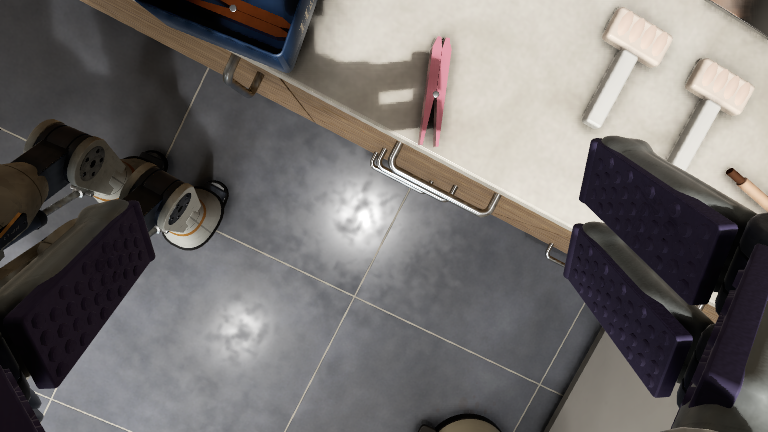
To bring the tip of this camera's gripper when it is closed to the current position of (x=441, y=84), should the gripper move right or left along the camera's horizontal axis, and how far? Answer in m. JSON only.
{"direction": "right", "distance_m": 0.054}

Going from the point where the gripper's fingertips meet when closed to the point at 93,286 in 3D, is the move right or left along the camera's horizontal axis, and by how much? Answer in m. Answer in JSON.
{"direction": "left", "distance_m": 0.059}

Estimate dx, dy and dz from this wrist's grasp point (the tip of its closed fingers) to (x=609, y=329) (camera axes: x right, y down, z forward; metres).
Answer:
(0.062, 0.028, -0.014)

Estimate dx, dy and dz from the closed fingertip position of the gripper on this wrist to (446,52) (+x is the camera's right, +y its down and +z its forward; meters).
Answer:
(0.057, -0.138, 0.254)

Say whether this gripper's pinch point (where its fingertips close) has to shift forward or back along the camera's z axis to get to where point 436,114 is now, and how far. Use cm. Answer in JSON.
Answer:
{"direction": "forward", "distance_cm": 25.9}

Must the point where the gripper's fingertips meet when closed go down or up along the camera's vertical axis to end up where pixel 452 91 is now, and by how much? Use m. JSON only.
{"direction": "up", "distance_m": 0.109}

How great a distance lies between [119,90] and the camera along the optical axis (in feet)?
3.828

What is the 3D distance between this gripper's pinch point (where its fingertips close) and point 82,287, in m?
0.069

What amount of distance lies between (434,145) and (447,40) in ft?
0.285

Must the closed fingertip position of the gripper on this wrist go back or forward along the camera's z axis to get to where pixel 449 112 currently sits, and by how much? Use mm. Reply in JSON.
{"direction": "forward", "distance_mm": 272}

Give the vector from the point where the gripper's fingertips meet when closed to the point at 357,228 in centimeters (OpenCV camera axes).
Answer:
(-6.7, 3.3, 112.3)

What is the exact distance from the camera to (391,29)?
0.390m

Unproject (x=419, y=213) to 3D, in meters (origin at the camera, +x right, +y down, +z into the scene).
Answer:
(0.097, -0.007, 1.262)

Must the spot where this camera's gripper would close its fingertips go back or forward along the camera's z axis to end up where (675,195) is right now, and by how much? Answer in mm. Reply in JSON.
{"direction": "back", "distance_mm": 39}

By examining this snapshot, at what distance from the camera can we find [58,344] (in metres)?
0.091

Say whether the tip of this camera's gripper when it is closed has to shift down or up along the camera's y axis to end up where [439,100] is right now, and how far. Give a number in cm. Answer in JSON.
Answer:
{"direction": "up", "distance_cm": 9.8}

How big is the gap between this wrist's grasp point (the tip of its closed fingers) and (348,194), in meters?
1.116

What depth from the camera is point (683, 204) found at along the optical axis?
3.51 inches
